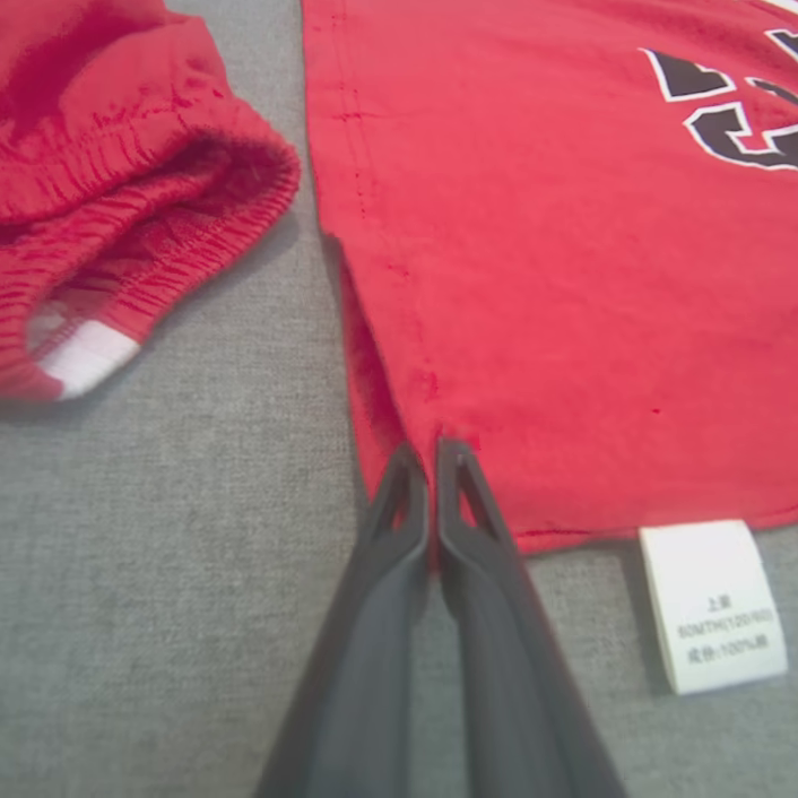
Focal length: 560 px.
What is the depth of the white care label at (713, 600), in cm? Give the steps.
Real size ≈ 3.2 cm
Edge pixels: (699, 524), (729, 686)
Apparent size = √((729 - 699)² + (686 - 524)²) = 165 px
Distance = focal length × real size / apparent size = 560 × 3.2 / 165 = 10.9 cm
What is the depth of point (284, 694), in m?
0.10
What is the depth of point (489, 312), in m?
0.14
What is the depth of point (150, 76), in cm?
13.7
